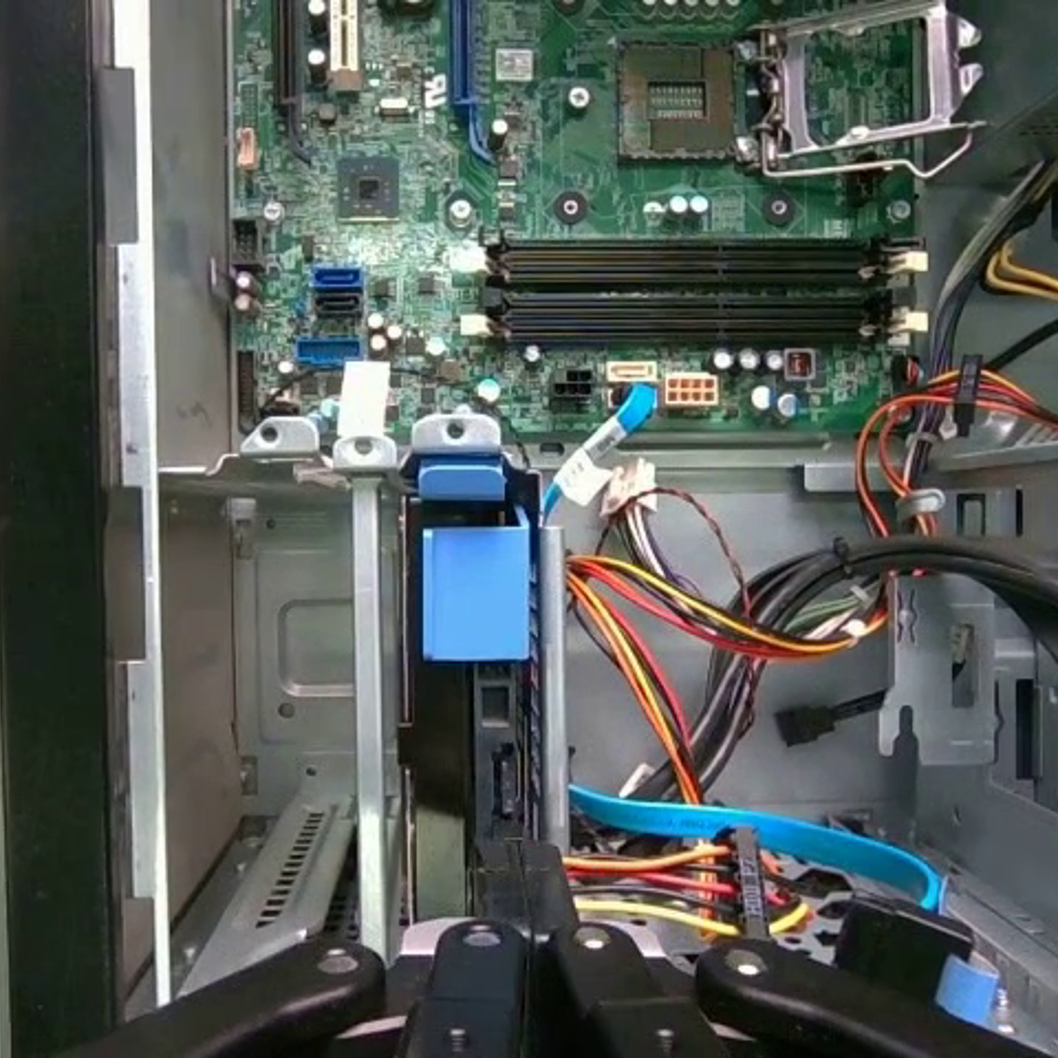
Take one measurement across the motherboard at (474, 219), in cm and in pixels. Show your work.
Actual size ≈ 24.1 cm
Edge pixels: (232, 219), (913, 219)
Size in the image = 913 − 232 = 681 px
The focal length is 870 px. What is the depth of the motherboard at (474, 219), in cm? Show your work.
Depth = focal length × actual size / size in the image = 870 × 24.1 / 681 = 30.8 cm
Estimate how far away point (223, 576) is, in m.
0.308
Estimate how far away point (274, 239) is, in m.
0.306
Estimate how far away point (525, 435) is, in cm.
31.3
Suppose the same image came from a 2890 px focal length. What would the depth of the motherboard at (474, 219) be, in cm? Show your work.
Depth = focal length × actual size / size in the image = 2890 × 24.1 / 681 = 102.3 cm
